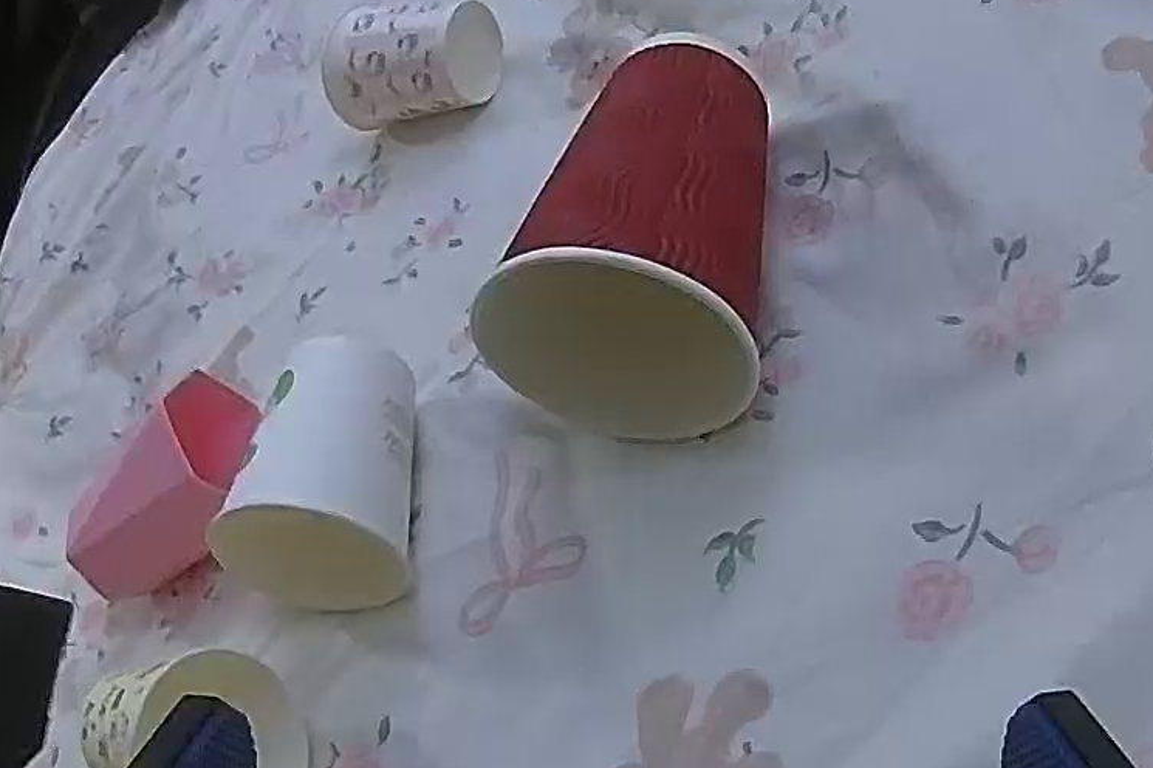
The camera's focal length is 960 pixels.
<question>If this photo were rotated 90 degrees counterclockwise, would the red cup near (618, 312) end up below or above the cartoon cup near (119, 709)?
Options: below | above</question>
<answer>above</answer>
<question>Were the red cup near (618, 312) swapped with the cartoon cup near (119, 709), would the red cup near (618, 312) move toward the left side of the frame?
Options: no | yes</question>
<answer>yes</answer>
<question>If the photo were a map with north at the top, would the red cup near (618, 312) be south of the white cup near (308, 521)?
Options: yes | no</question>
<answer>no</answer>
